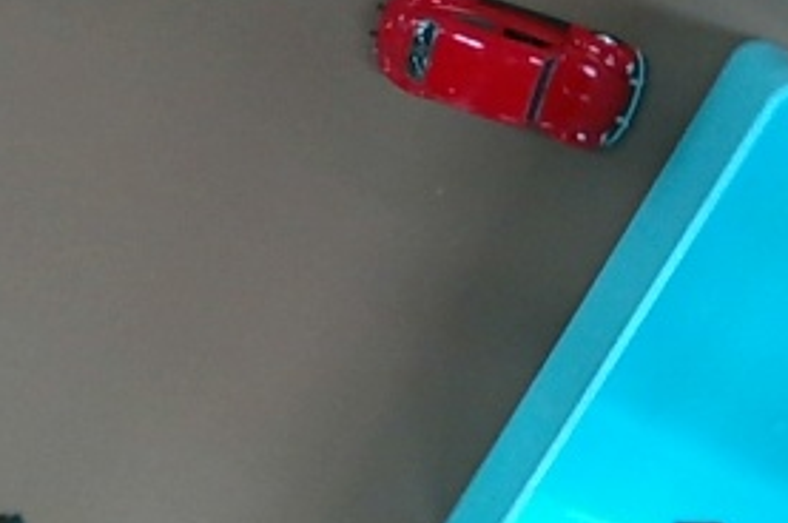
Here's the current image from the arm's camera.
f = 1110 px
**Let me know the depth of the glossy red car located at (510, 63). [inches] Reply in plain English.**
Relative to the camera, the glossy red car located at (510, 63) sits at a depth of 15.0 inches.

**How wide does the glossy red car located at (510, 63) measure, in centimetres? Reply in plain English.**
For the glossy red car located at (510, 63), the width is 4.0 centimetres.

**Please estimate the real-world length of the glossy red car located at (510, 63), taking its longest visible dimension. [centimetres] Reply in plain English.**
The object referred to as the glossy red car located at (510, 63) is roughly 9.6 centimetres long.

